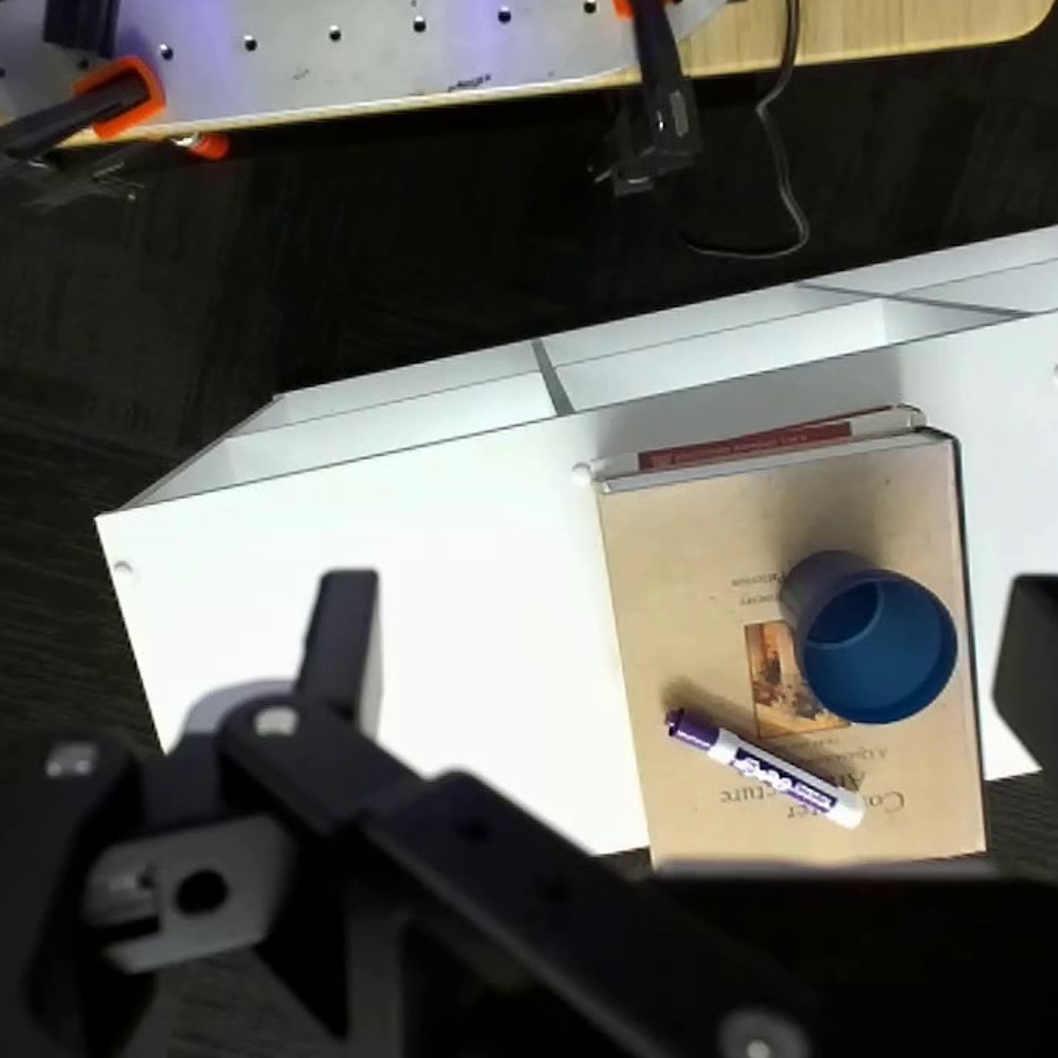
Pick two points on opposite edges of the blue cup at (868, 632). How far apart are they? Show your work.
True size ≈ 7.9 cm
Endpoints: (797, 655), (946, 608)
Size in pixels = √((946 - 797)² + (655 - 608)²) = 156 px
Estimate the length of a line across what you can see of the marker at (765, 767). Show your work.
True size ≈ 12.2 cm
Endpoints: (666, 717), (860, 816)
Size in pixels = √((860 - 666)² + (816 - 717)²) = 218 px
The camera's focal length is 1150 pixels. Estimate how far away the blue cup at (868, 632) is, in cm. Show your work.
Depth = focal length × true size / size in pixels = 1150 × 7.9 / 156 = 58.2 cm
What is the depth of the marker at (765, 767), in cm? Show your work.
Depth = focal length × true size / size in pixels = 1150 × 12.2 / 218 = 64.4 cm
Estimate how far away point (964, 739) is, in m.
0.647
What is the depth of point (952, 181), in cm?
127.3
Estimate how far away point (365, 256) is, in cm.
129.4
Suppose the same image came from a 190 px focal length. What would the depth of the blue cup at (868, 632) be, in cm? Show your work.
Depth = focal length × true size / size in pixels = 190 × 7.9 / 156 = 9.6 cm
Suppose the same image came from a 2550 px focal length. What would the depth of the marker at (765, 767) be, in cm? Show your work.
Depth = focal length × true size / size in pixels = 2550 × 12.2 / 218 = 142.7 cm
